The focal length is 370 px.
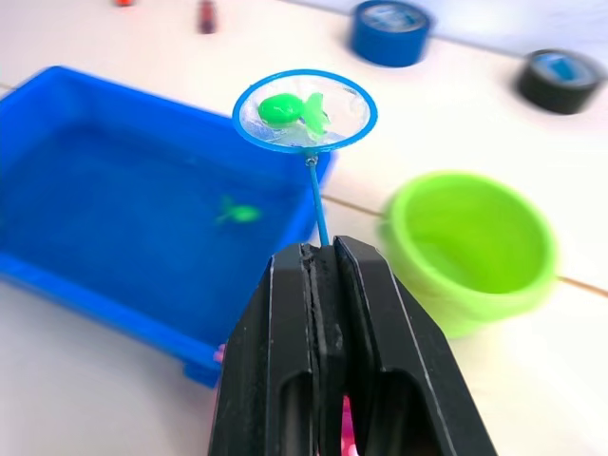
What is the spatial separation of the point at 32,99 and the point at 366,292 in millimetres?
386

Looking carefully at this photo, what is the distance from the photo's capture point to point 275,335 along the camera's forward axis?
0.060 m

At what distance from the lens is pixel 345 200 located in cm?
34.3

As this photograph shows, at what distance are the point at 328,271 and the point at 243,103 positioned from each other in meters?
0.167

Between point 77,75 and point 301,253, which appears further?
point 77,75

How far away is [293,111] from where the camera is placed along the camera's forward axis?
0.669 feet

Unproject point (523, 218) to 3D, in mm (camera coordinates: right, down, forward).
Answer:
(157, -4, 263)

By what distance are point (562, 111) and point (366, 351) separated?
21.67 inches

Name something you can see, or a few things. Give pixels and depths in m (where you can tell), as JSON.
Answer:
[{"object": "green toy fish", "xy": [286, 106], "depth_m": 0.207}, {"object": "net", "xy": [304, 111]}]

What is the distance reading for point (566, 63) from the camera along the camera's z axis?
48.7 centimetres

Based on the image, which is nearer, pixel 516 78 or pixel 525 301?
pixel 525 301

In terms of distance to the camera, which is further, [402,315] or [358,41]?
[358,41]

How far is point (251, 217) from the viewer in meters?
0.332

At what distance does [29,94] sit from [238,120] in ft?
0.790

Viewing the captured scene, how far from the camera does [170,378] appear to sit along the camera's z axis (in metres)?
0.264

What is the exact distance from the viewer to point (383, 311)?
0.210 feet

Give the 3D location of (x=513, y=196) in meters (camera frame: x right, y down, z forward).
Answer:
(0.150, -0.021, 0.265)

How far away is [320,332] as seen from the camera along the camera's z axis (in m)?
0.065
